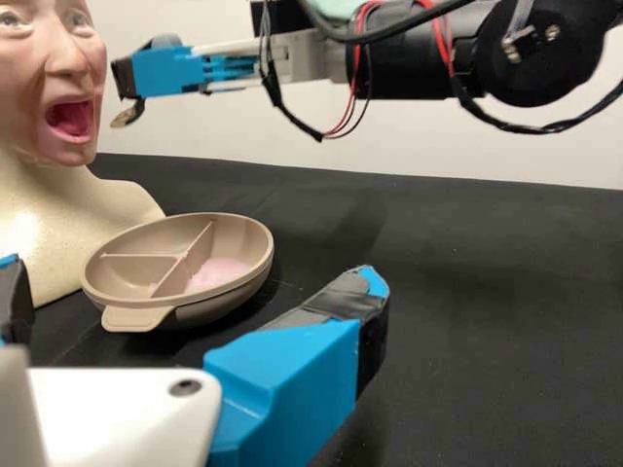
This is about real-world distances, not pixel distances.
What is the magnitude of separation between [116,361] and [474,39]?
31.4 cm

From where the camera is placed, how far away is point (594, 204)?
0.483 m

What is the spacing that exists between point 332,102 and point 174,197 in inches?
10.31

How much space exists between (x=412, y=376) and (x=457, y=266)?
14.0 centimetres

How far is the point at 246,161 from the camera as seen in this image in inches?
26.87

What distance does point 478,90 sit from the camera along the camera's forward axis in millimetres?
249

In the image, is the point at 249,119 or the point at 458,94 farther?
the point at 249,119

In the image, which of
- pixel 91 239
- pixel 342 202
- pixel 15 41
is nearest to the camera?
pixel 15 41

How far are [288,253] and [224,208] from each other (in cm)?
14.4

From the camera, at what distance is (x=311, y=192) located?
1.836 ft

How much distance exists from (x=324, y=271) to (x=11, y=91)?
284mm

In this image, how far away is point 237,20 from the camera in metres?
0.626

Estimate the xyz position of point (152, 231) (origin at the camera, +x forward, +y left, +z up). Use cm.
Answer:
(40.3, 15.0, 0.3)

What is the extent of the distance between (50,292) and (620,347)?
450 millimetres

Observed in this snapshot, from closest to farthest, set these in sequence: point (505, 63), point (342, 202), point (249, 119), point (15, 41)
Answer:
point (505, 63) → point (15, 41) → point (342, 202) → point (249, 119)

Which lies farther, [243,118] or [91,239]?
[243,118]

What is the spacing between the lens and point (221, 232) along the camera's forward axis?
417 millimetres

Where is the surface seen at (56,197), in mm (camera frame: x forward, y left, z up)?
(408, 242, 34)

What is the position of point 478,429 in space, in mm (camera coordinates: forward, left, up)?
(248, -96, -113)

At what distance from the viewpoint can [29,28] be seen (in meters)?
0.309

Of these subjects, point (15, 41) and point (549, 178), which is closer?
point (15, 41)

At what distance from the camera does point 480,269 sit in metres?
0.382

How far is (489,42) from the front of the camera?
228mm
